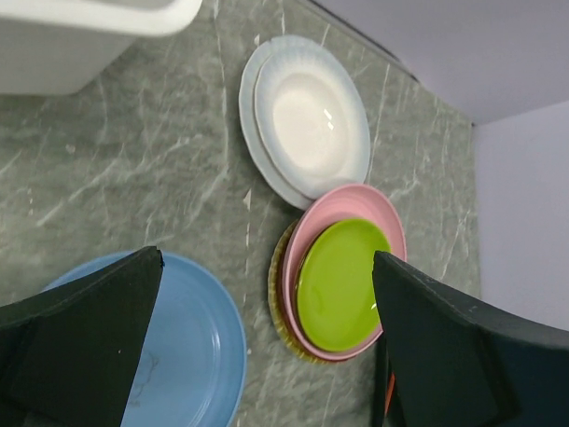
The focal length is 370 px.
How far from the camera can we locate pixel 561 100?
73.6 cm

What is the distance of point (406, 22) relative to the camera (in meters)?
0.561

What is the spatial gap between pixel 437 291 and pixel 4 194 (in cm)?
29.9

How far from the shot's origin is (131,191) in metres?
0.323

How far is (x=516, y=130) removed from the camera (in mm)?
796

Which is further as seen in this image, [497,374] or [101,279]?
[101,279]

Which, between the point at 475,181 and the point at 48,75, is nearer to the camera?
the point at 48,75

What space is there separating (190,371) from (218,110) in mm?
264

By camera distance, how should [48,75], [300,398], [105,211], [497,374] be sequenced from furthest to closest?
[300,398] > [105,211] > [48,75] > [497,374]

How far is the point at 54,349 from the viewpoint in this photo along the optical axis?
0.079 meters

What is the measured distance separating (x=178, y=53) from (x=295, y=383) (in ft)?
1.251

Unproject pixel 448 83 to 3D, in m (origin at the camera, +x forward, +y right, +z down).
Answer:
(0.712, 0.320, -0.254)

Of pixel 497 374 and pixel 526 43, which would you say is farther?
pixel 526 43

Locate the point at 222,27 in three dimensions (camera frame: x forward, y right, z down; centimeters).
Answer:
(40.9, -7.0, -21.0)

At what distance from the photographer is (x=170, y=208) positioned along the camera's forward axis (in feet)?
1.133

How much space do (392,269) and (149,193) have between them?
0.268 m

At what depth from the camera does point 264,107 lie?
38.0cm

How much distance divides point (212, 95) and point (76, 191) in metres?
0.171

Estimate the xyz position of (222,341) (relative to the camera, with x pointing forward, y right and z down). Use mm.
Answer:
(350, -60, 124)

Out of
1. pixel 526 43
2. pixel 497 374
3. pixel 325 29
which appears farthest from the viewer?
pixel 526 43

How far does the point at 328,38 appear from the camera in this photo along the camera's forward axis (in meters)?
0.530

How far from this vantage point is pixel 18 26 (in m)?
0.161

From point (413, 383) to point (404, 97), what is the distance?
63.0 cm
